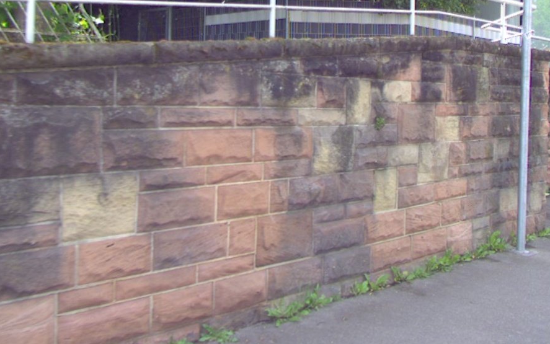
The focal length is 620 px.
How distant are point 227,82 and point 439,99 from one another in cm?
223

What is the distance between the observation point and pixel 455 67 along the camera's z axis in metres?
5.08

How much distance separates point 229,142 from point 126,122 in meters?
0.67

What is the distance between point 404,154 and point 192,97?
2012 mm

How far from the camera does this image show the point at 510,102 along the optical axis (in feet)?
19.0

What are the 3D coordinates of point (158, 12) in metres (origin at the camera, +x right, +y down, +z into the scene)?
(-2.75, -3.61, 14.14)

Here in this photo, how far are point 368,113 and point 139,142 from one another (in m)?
1.88

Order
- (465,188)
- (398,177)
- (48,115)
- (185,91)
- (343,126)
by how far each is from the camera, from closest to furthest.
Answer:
1. (48,115)
2. (185,91)
3. (343,126)
4. (398,177)
5. (465,188)

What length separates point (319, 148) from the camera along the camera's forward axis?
4.01 metres

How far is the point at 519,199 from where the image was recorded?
19.8 ft

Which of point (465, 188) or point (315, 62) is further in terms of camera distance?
point (465, 188)

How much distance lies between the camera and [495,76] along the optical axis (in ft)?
18.2

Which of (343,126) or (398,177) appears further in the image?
(398,177)

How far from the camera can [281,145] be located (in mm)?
3771

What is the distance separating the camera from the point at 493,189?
5672 mm

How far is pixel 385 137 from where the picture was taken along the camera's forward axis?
177 inches

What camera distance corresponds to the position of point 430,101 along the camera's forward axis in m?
4.89

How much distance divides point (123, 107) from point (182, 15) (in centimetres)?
1271

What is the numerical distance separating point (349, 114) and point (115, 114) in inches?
70.9

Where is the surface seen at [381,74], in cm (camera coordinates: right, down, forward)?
(75, -67, 438)

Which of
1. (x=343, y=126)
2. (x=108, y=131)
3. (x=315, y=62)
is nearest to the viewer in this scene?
(x=108, y=131)

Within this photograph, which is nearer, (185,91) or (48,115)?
(48,115)

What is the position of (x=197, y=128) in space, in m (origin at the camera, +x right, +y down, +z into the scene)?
(-0.42, -0.23, 3.33)
